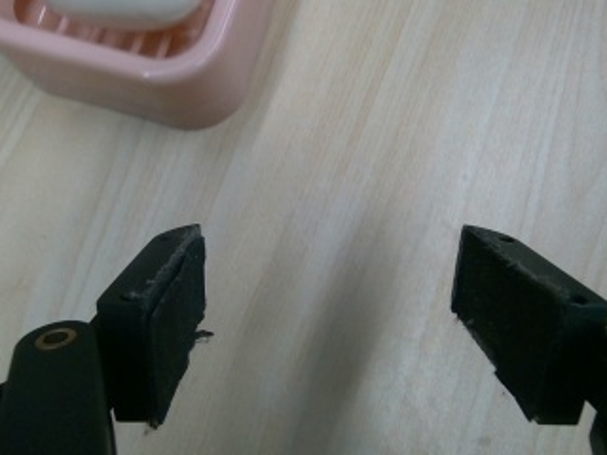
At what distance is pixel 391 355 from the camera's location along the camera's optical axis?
0.139 meters

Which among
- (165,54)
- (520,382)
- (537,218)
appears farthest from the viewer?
(537,218)

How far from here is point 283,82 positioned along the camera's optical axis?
15.0 centimetres

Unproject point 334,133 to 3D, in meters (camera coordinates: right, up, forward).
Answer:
(0.011, 0.034, 0.148)

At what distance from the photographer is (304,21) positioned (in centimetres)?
15.4

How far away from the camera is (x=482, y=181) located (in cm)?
14.7

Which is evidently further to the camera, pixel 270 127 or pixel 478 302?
pixel 270 127

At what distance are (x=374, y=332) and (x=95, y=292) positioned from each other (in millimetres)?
96

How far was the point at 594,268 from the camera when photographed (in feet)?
0.473

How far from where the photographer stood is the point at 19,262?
139mm

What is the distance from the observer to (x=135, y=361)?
67mm

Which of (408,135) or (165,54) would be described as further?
(408,135)

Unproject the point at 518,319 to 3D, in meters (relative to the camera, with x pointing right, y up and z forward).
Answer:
(0.041, -0.017, 0.078)

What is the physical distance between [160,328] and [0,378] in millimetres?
105

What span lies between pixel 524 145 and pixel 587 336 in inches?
3.93

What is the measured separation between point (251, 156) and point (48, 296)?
0.085m

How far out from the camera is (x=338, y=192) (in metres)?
0.145

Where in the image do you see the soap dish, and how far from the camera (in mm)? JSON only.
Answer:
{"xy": [128, 63], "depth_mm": 116}
